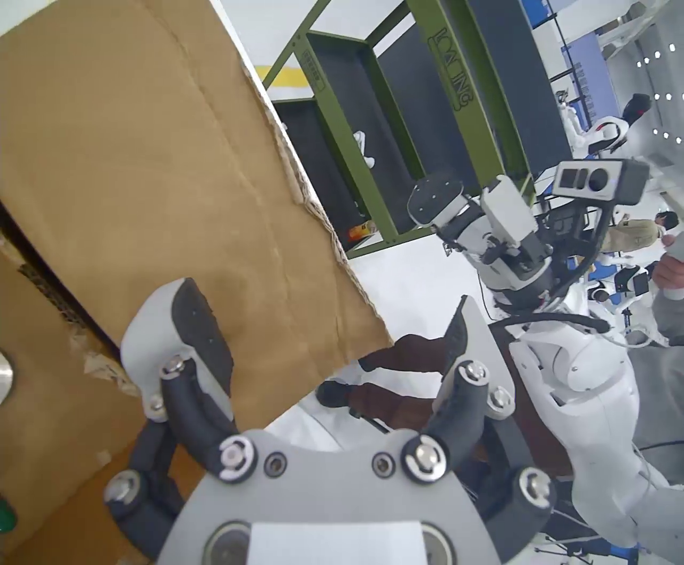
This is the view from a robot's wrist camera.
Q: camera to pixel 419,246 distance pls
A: 182.1 cm or so.
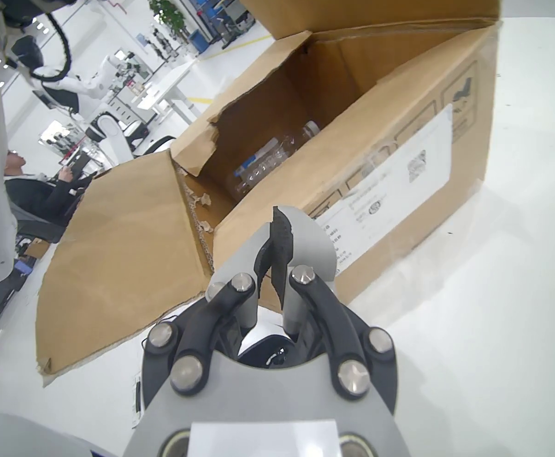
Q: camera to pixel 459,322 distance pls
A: 18.1 cm or so.
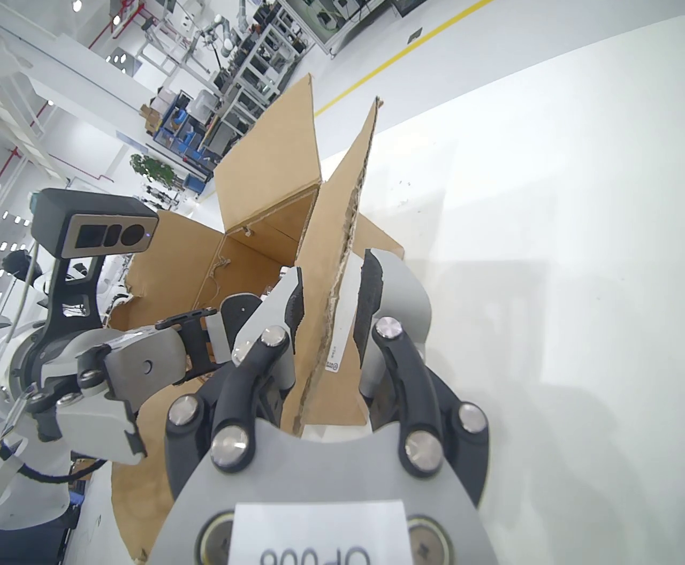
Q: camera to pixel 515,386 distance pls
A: 21.0 cm or so.
